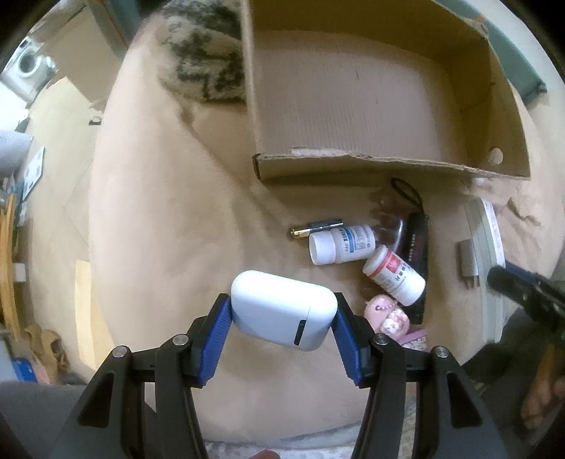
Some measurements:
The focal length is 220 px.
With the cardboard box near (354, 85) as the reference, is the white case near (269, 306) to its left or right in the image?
left
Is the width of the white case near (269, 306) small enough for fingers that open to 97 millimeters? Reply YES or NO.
YES
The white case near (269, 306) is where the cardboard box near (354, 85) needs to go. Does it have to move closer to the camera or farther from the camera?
closer
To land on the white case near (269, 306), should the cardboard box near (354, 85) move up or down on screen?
down
